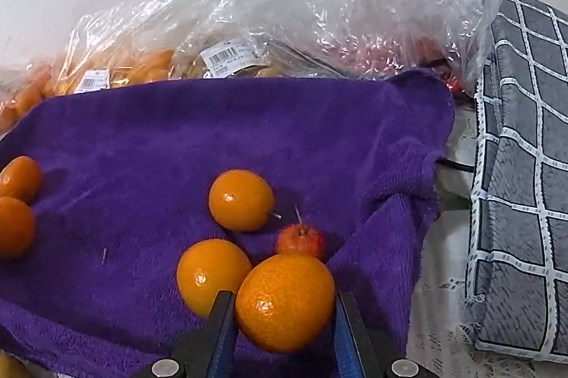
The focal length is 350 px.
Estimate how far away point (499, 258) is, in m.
0.134
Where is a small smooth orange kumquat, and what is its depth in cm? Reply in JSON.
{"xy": [285, 301], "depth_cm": 10.1}
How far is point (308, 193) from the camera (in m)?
0.202
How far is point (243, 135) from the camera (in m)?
0.247
